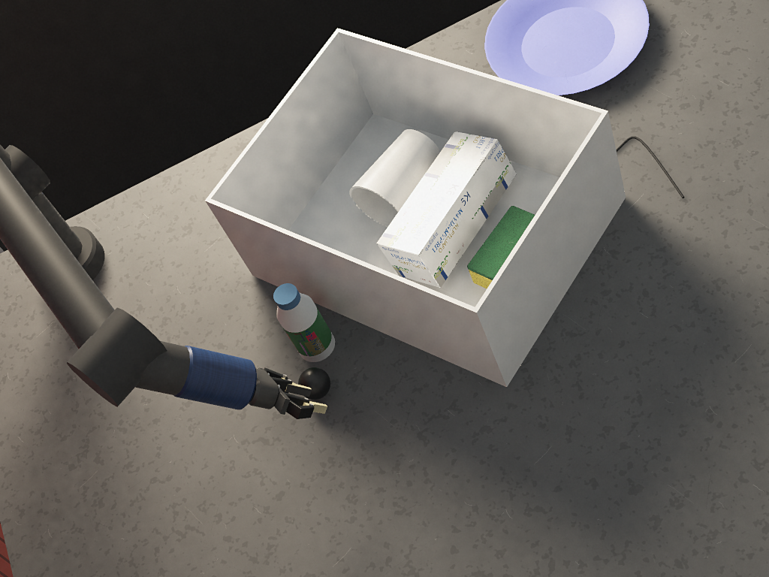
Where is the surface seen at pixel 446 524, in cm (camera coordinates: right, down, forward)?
(7.0, 26.7, 151.1)

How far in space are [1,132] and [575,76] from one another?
3.259 ft

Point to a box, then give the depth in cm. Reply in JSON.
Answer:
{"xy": [447, 208], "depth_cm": 164.9}

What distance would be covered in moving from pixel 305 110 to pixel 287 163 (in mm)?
72

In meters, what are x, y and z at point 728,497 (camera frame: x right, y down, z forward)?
(0.371, 0.225, 1.439)

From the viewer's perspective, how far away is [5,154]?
1.695 m

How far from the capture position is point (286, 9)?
2.267m

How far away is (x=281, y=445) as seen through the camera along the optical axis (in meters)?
1.626

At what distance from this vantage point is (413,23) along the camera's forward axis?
2.398m

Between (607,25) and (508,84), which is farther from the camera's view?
(607,25)

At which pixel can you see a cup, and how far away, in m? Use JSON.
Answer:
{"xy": [394, 176], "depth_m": 1.706}

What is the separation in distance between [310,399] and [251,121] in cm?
91.5

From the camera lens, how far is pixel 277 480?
5.254 ft

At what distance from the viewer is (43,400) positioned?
1.763 metres

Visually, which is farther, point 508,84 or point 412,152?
point 412,152

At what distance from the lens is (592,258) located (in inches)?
65.01

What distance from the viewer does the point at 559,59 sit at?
6.028 feet

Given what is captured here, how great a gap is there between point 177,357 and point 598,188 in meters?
0.554

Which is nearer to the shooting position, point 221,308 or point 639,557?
point 639,557
